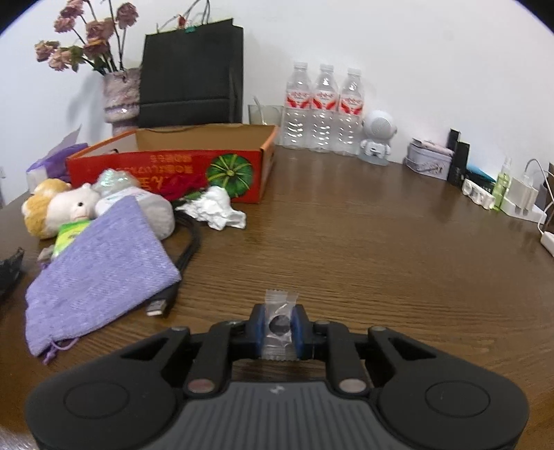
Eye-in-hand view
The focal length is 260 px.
### Give the 3D distance separating point <118, 321> and the worktop located at <346, 242>.
22 centimetres

### What is the depth value of the worktop located at <346, 242>?
26 centimetres

### depth from camera for point <118, 321>
16 centimetres

### what depth is point <377, 251> at
25 centimetres

